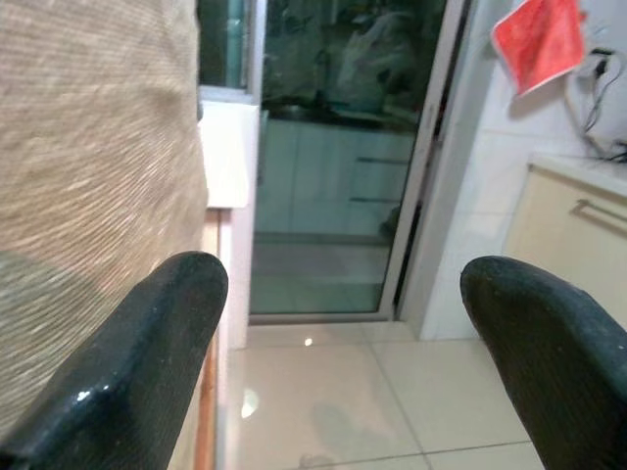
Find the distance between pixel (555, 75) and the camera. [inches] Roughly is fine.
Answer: Estimated at 41 inches.
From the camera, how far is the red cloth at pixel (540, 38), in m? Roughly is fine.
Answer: Its depth is about 1.01 meters.
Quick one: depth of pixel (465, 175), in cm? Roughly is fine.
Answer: It's roughly 119 centimeters from the lens.
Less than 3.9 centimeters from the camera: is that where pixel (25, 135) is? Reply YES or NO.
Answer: NO
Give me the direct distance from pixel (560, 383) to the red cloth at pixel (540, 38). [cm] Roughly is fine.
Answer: Somewhere around 120 centimeters.
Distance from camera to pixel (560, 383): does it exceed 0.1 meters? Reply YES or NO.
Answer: NO
